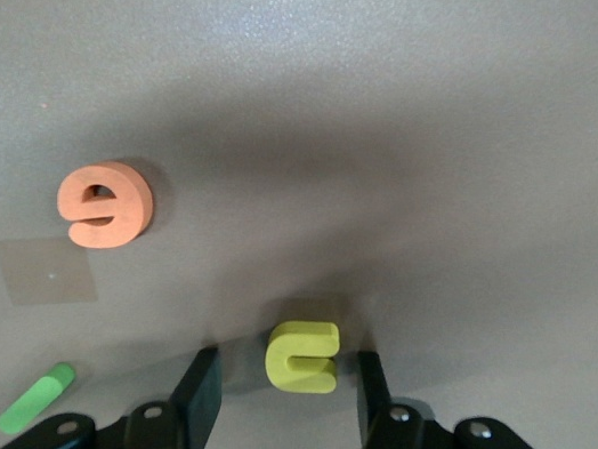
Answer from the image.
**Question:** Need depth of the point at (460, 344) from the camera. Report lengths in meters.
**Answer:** That's 0.150 m.

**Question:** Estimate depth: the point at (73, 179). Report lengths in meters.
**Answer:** The point at (73, 179) sits about 0.131 m away.

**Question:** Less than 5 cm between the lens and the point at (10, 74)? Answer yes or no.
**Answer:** no

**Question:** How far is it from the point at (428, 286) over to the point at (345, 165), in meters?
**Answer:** It comes to 0.049 m.

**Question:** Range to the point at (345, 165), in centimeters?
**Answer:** Approximately 13.2 cm.

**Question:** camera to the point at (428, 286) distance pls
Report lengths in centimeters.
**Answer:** 14.3 cm or so.

